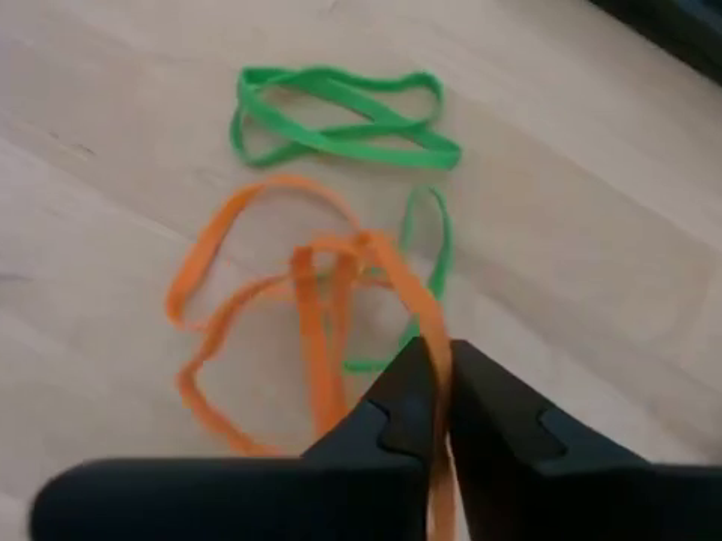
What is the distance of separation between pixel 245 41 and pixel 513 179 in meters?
0.107

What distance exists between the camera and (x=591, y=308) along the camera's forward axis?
0.566 feet

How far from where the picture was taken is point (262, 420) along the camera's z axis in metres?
0.161

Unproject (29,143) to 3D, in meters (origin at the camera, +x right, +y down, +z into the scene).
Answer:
(-0.107, -0.041, 0.165)

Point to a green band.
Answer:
(339, 116)

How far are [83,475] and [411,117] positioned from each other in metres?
0.158

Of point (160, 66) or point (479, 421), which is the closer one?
point (479, 421)

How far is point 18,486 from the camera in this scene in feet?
0.507

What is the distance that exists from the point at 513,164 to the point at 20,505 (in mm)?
195

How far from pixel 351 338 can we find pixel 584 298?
86 millimetres

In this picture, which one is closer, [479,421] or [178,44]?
[479,421]

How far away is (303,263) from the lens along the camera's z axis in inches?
6.52

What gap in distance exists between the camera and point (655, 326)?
0.173 meters

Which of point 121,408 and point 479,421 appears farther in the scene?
point 121,408

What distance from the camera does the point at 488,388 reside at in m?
0.078

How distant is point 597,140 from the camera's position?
0.588ft

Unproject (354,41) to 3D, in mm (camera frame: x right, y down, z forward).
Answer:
(-2, -83, 176)

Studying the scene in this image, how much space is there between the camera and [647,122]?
0.595ft
